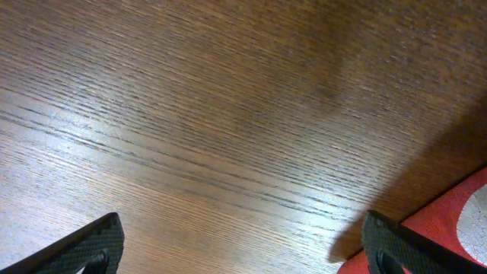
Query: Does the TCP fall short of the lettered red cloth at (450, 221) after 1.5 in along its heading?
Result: Nope
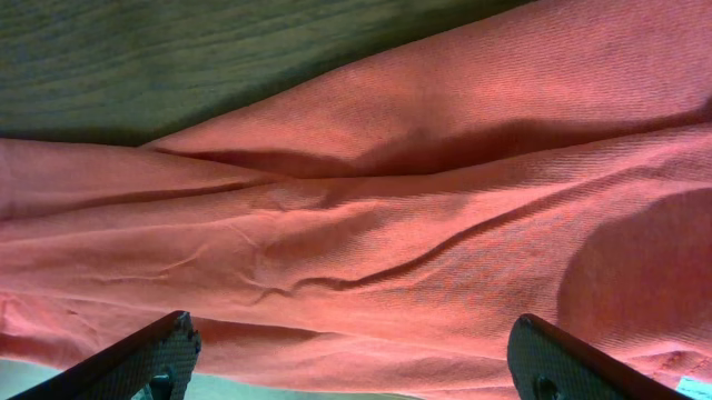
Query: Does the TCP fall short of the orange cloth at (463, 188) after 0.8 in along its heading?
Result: Yep
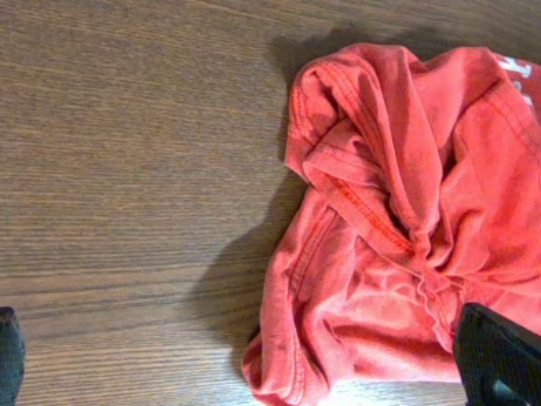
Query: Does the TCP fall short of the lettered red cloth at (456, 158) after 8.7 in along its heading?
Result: Nope
